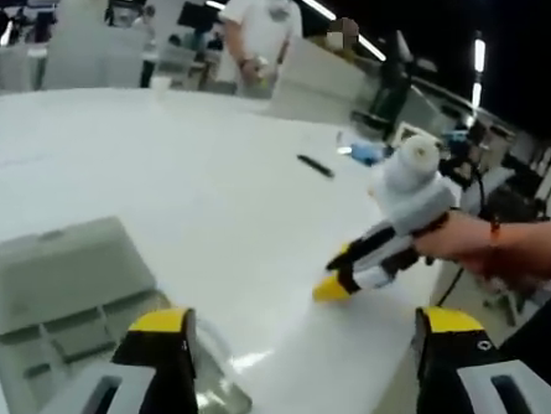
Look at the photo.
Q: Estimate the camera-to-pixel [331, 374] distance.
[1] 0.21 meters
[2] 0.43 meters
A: 1
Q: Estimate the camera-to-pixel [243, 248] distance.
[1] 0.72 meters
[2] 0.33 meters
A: 2
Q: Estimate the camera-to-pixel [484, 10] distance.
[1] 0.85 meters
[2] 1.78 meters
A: 2
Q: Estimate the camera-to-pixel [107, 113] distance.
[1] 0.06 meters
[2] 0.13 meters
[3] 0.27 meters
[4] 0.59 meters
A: 4
